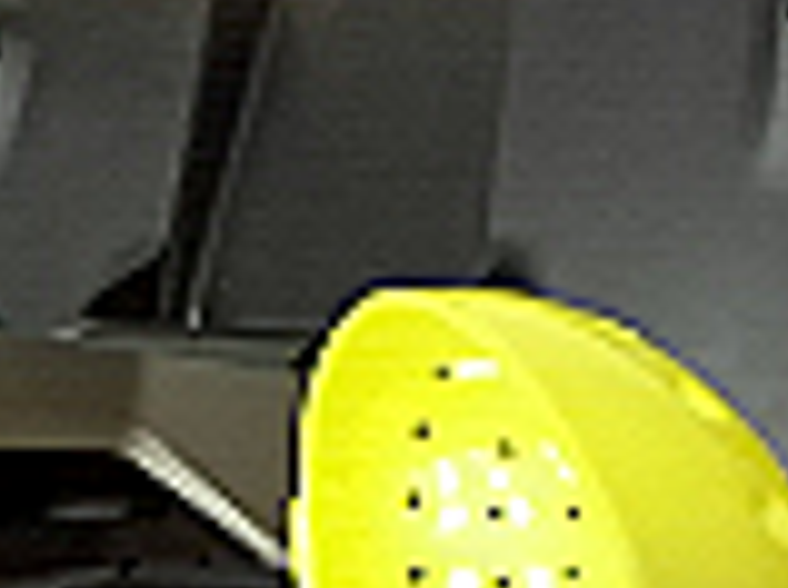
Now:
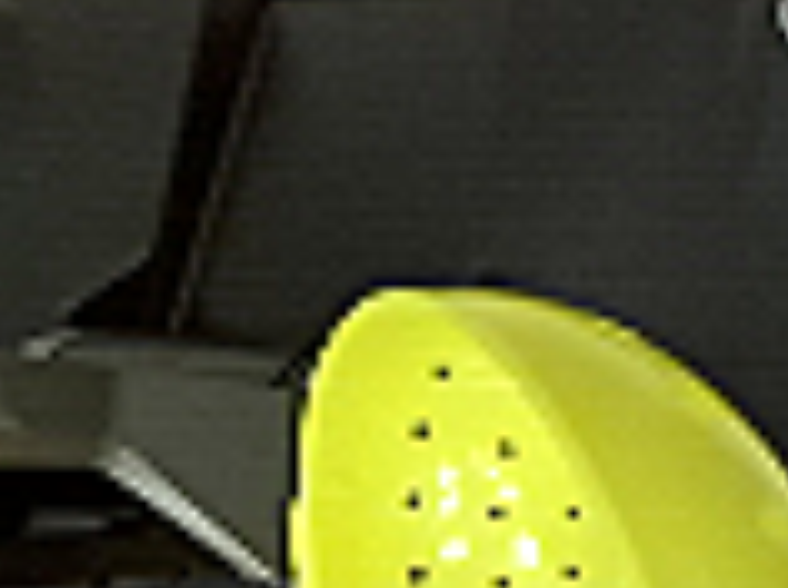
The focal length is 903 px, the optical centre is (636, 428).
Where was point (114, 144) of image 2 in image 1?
[126, 138]
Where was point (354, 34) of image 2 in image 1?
[362, 24]
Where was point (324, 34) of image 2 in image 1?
[332, 24]
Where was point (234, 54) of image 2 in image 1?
[243, 46]
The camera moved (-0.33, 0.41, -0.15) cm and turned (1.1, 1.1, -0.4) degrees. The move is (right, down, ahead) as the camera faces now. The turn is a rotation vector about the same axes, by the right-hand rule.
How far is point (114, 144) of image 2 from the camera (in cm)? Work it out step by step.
Match in image 1: (126, 138)
Lens distortion: small
Corrected for the turn = (126, 138) rotated by (-1.1, -1.1, 0.4) degrees = (108, 150)
Parallax in x = 108 - 114 = -6 px, too small to triangulate
Depth ≈ 52.5 cm
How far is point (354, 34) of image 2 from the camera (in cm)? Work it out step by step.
Match in image 1: (362, 24)
Lens distortion: small
Corrected for the turn = (362, 24) rotated by (-1.1, -1.1, 0.4) degrees = (348, 40)
Parallax in x = 348 - 354 = -6 px, too small to triangulate
Depth ≈ 54.5 cm
